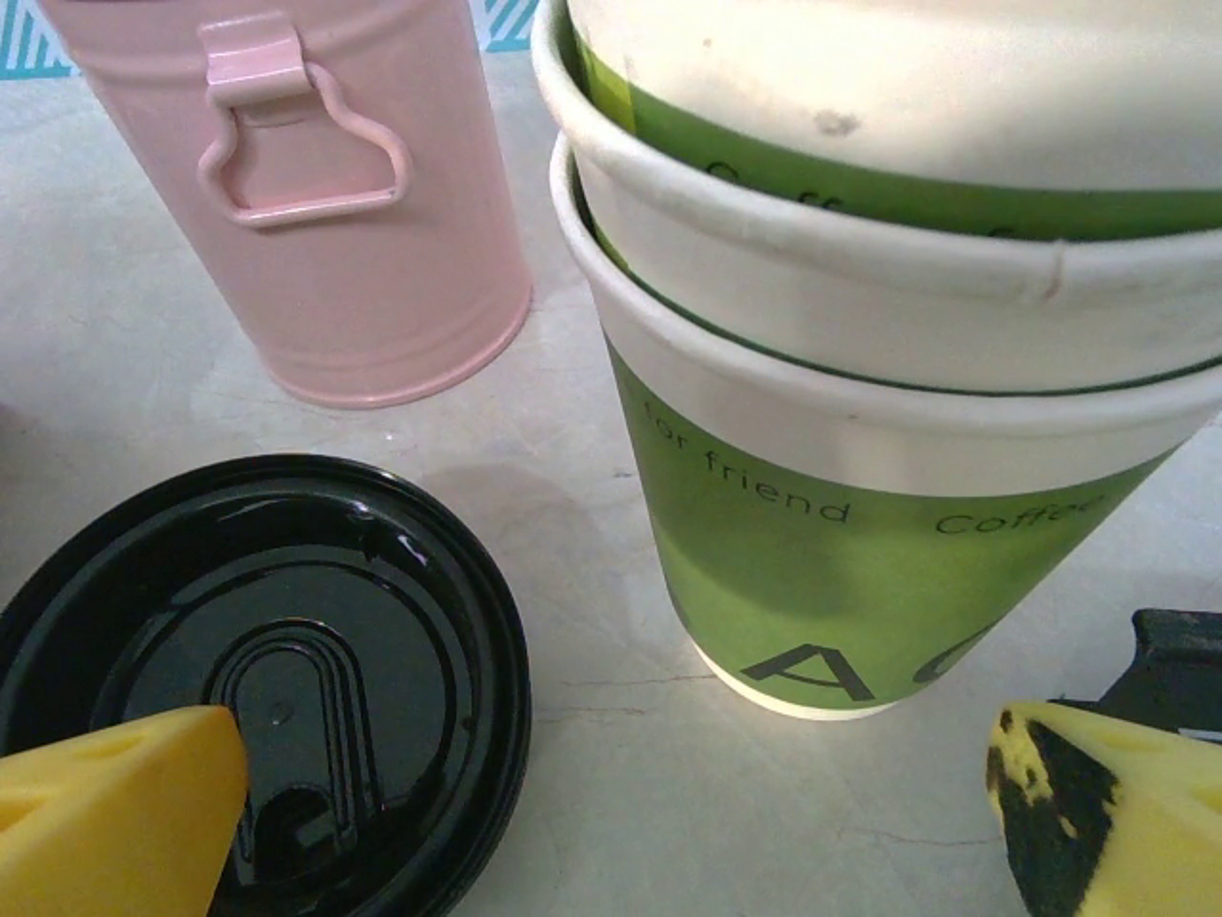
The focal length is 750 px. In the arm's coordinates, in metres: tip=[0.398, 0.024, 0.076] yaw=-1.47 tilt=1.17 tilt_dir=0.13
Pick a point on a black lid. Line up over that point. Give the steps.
Black lid: at (302, 593)
Going straight down, the gripper lands at: (639, 867)
Gap right in the image ≈ -0.065 m
Gap up in the image ≈ 0.044 m
Image right, in the arm's axes = (cos(yaw), sin(yaw)) = (cos(-1.47), sin(-1.47)) = (0.101, -0.995)
Image up, in the arm's axes = (-sin(yaw), cos(yaw)) = (0.995, 0.101)
Move = gap right · image right + gap up · image up = -0.065 · (0.101, -0.995) + 0.044 · (0.995, 0.101) = (0.037, 0.069) m
New position = tip + move = (0.398, 0.024) + (0.037, 0.069) = (0.435, 0.093) m
Length of the move = √(0.037² + 0.069²) = 0.078 m
Lined up to begin with (within 0.02 m)? 0.078 ≥ 0.02, so no
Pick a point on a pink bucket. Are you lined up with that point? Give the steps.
Pink bucket: at (312, 138)
Going straight down, the gripper lands at: (639, 867)
Gap right in the image ≈ -0.061 m
Gap up in the image ≈ 0.121 m
Image right, in the arm's axes = (cos(yaw), sin(yaw)) = (cos(-1.47), sin(-1.47)) = (0.101, -0.995)
Image up, in the arm's axes = (-sin(yaw), cos(yaw)) = (0.995, 0.101)
Move = gap right · image right + gap up · image up = -0.061 · (0.101, -0.995) + 0.121 · (0.995, 0.101) = (0.114, 0.073) m
New position = tip + move = (0.398, 0.024) + (0.114, 0.073) = (0.512, 0.097) m
Length of the move = √(0.114² + 0.073²) = 0.135 m
Lined up (within 0.02 m)? 0.135 ≥ 0.02, so no
